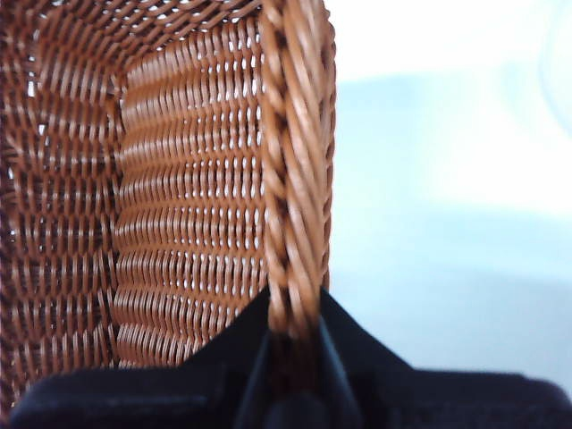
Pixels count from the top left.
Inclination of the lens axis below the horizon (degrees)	57
